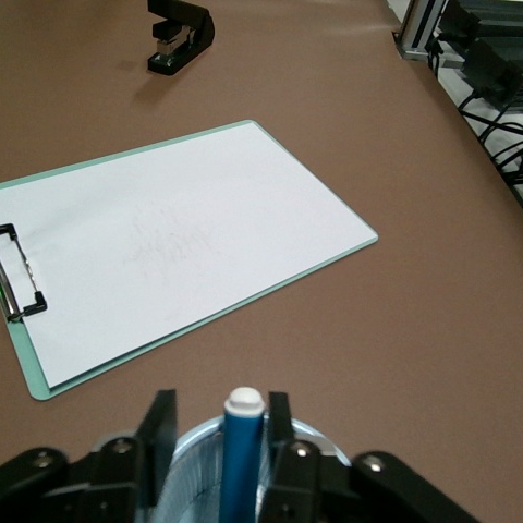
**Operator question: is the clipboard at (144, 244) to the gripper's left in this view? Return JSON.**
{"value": true}

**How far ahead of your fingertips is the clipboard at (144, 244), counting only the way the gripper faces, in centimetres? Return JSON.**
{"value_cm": 19.8}

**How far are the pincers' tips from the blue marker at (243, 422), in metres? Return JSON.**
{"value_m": 0.016}

